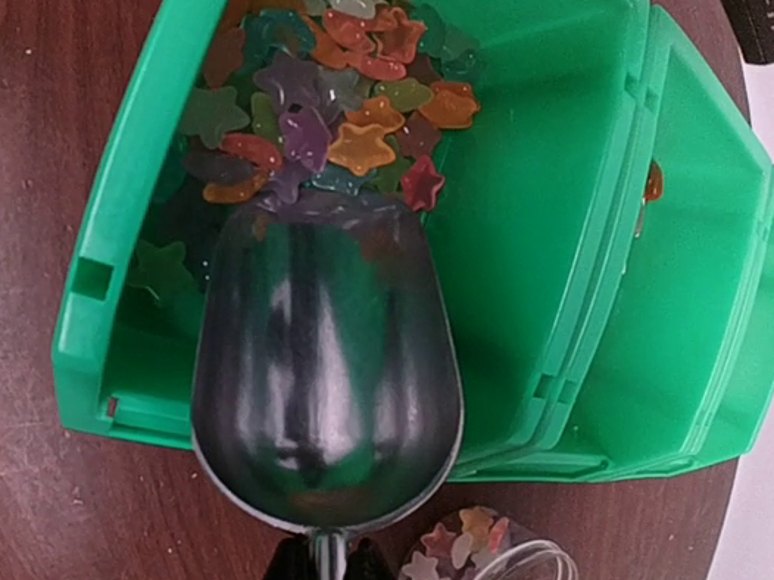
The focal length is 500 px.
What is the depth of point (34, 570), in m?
0.176
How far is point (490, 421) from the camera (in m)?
0.133
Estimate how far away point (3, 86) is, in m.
0.154
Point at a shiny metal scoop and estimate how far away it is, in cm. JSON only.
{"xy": [328, 408], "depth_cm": 9.2}
